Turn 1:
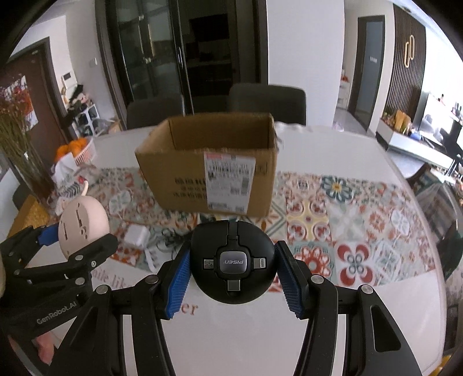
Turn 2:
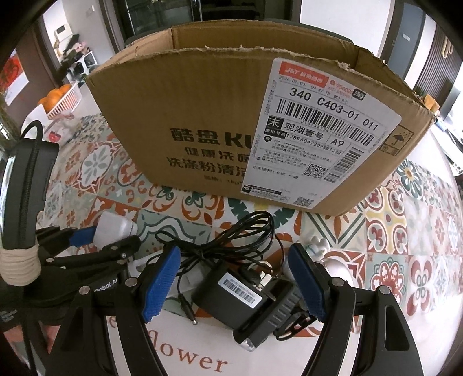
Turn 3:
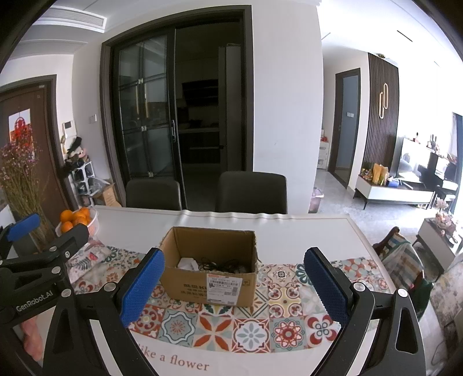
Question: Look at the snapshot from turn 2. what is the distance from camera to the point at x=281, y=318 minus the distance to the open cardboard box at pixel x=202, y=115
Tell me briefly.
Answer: 1.0 in more distance.

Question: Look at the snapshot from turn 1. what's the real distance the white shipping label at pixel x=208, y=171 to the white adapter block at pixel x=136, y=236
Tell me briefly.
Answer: Just about 7.6 in.

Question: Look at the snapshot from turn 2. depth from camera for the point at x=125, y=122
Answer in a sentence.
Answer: The point at x=125, y=122 sits about 4.3 in away.

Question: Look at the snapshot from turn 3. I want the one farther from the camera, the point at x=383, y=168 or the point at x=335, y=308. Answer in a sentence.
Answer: The point at x=383, y=168 is farther.

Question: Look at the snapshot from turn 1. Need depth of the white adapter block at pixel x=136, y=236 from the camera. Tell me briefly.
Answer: Approximately 11.9 in.

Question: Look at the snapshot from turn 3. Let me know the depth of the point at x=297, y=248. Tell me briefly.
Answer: Around 23.7 in.

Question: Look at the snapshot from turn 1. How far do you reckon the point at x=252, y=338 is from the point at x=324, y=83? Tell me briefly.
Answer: Around 63.2 in.

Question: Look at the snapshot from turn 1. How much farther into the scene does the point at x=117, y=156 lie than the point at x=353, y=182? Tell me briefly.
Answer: Estimated 6.7 in.

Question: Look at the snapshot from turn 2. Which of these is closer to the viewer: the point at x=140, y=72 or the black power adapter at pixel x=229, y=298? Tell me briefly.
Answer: The point at x=140, y=72, I think.

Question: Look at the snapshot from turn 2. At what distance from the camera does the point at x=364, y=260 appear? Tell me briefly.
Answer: Around 6.2 in.

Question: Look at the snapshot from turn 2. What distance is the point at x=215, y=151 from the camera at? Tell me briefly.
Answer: 4.9 in.

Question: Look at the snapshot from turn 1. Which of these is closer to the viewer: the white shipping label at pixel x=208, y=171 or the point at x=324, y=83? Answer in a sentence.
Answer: The white shipping label at pixel x=208, y=171 is nearer.

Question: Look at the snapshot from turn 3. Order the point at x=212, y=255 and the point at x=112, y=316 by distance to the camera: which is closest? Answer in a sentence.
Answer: The point at x=112, y=316 is closer to the camera.

